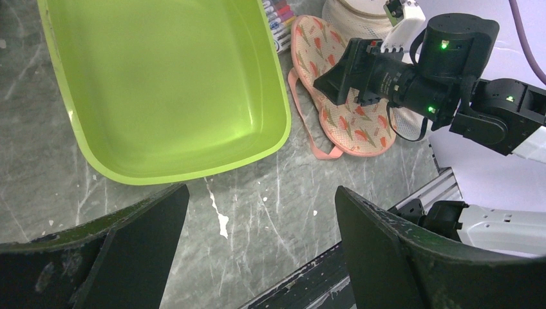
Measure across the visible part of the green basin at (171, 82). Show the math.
Physical size ≈ 27.9 cm
Edge pixels: (63, 99), (276, 57)
Size in pixels = √((276 − 63)² + (99 − 57)²) = 217 px
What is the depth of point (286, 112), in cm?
42.0
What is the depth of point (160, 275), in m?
0.12
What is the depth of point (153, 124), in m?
0.40
